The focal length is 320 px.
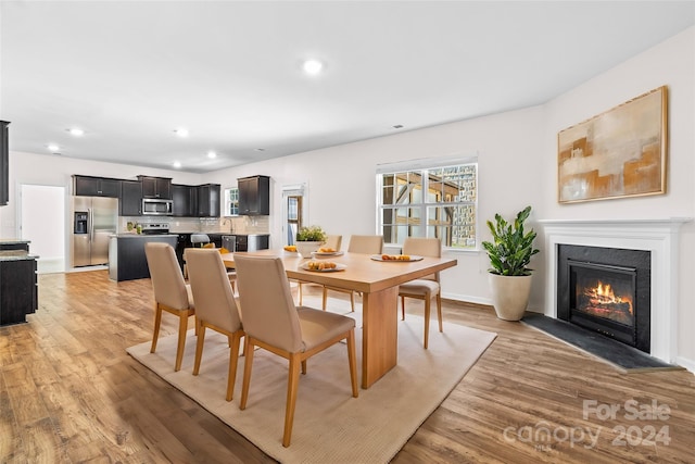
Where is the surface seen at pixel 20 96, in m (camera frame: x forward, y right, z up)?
(3.50, -3.61, 1.50)

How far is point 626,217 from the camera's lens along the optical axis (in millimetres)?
2812

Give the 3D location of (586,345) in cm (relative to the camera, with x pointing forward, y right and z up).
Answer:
(282, 213, -100)

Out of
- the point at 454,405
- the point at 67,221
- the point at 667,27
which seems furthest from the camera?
the point at 67,221

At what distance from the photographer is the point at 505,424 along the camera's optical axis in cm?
173

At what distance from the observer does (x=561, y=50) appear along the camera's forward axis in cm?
263

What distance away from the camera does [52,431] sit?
1650 mm

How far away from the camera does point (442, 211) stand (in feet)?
15.7

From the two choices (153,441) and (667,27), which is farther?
(667,27)

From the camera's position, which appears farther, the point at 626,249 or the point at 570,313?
the point at 570,313

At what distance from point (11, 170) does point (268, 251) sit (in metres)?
6.76

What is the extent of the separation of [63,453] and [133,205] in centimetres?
728

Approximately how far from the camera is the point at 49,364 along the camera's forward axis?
7.97ft

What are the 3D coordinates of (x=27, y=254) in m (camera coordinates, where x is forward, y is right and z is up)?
(3.65, -3.68, -0.26)

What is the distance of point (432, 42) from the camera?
8.24ft

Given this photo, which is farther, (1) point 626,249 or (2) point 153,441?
(1) point 626,249

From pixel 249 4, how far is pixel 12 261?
12.3 feet

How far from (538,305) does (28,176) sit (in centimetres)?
946

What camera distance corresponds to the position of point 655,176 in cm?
257

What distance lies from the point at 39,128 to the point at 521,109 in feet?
22.4

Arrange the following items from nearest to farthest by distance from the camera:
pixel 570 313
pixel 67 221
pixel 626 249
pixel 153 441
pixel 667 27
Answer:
pixel 153 441, pixel 667 27, pixel 626 249, pixel 570 313, pixel 67 221

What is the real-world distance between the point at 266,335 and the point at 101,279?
20.0ft

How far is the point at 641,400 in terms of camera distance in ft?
6.47
